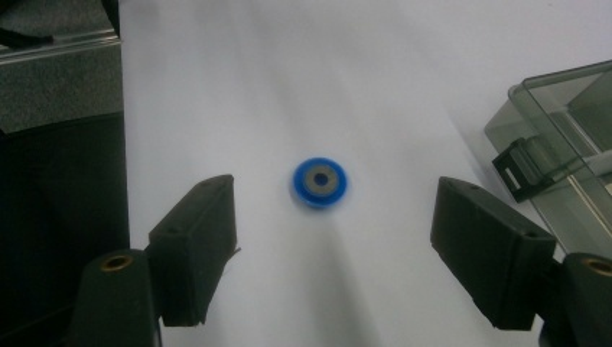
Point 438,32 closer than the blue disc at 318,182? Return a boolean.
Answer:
False
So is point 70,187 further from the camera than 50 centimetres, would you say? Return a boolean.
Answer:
False
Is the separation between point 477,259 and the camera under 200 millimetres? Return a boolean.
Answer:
True
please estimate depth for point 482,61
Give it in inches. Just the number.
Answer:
8.8
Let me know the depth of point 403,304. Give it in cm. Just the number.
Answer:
14.7
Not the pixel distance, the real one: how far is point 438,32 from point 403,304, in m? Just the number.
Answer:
0.198
